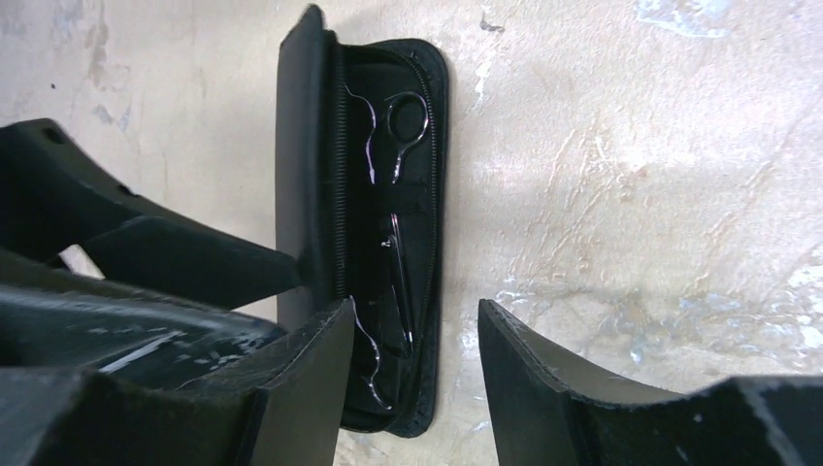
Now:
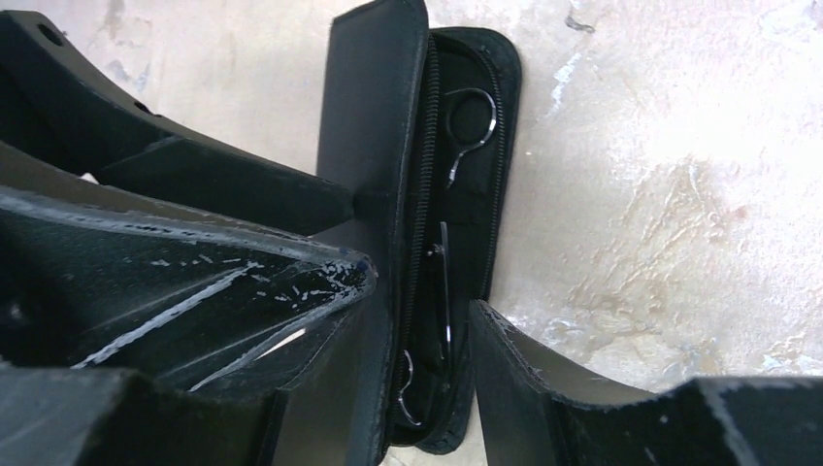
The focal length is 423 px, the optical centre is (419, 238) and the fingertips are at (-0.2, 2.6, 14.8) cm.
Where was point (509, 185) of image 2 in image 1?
[448, 173]
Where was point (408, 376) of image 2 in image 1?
[375, 363]
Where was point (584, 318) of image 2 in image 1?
[526, 287]
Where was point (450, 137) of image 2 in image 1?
[392, 137]
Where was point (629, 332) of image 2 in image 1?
[565, 294]
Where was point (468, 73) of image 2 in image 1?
[401, 79]
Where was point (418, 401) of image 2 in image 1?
[386, 385]
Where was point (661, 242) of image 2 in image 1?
[581, 207]
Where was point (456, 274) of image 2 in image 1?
[409, 260]
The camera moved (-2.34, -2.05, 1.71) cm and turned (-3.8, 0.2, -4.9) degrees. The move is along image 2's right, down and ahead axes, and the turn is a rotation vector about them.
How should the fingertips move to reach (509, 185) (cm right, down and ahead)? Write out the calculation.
In image 1: (448, 173)
Lens distortion: small
Corrected for the turn = (448, 173) rotated by (3.8, -0.2, 4.9) degrees = (454, 147)
Disparity in x = 454 - 509 = -55 px
Pixels from centre = 454 - 419 = 35 px
Depth = (focal length * move right - pixels from centre * move ahead) / disparity = (423 * (-2.34) - 35 * 1.71) / (-55) = (-989.82 - 59.85) / (-55) = -1049.67 / (-55) = 19.1 cm
Right of the camera = (x - centre x) * depth / focal length = (509 - 419) * 19.1 / 423 = 4.1 cm
Down from the camera = (y - centre y) * depth / focal length = (185 - 238) * 19.1 / 423 = -2.4 cm
Offset = (right, down, depth) - fingertips = (4.1, -2.4, 19.1) - (-0.2, 2.6, 14.8) = (4.3, -5.0, 4.3) cm
Between the fingers? no
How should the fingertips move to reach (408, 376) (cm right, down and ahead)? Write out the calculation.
In image 1: (375, 363)
Lens distortion: small
Corrected for the turn = (375, 363) rotated by (3.8, -0.2, 4.9) degrees = (365, 329)
Disparity in y = 329 - 376 = -47 px
Pixels from centre = 329 - 238 = 91 px
Depth = (focal length * move down - pixels from centre * move ahead) / disparity = (423 * (-2.05) - 91 * 1.71) / (-47) = (-867.15 - 155.61) / (-47) = -1022.76 / (-47) = 21.8 cm
Right of the camera = (x - centre x) * depth / focal length = (408 - 419) * 21.8 / 423 = -0.6 cm
Down from the camera = (y - centre y) * depth / focal length = (376 - 238) * 21.8 / 423 = 7.1 cm
Offset = (right, down, depth) - fingertips = (-0.6, 7.1, 21.8) - (-0.2, 2.6, 14.8) = (-0.4, 4.5, 7.0) cm
Between the fingers? no
